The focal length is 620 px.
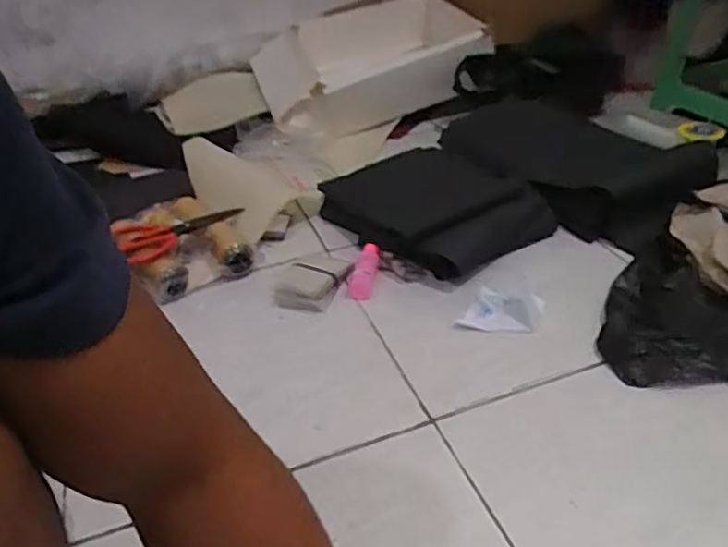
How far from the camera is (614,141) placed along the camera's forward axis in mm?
1136

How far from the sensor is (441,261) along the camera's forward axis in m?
0.906

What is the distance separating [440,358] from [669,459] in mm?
273

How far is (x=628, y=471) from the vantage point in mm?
632

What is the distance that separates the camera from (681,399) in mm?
708

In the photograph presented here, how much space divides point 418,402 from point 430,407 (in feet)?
0.054

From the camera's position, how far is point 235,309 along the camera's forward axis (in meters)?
0.882

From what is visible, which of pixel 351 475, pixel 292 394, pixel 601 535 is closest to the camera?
pixel 601 535

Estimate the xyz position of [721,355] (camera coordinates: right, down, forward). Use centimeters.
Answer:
(40.8, 9.3, 70.7)

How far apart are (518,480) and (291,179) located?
717 mm

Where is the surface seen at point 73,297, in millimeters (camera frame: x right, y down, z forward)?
(-101, 8, 215)

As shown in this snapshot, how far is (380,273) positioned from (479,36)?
2.034ft

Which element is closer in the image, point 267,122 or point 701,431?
point 701,431

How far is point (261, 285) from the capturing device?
944 mm

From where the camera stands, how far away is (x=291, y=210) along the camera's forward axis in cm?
107.2

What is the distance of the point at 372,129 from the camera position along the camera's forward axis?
4.511ft

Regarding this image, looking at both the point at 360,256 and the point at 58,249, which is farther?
the point at 360,256

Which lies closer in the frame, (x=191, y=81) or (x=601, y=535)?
(x=601, y=535)

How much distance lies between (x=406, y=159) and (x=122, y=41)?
0.817 m

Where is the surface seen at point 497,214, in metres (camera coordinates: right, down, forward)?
(0.208, -0.092, 0.969)

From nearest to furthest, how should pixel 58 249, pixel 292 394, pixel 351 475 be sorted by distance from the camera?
1. pixel 58 249
2. pixel 351 475
3. pixel 292 394

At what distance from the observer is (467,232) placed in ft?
3.178

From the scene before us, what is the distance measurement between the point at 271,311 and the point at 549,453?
1.386ft
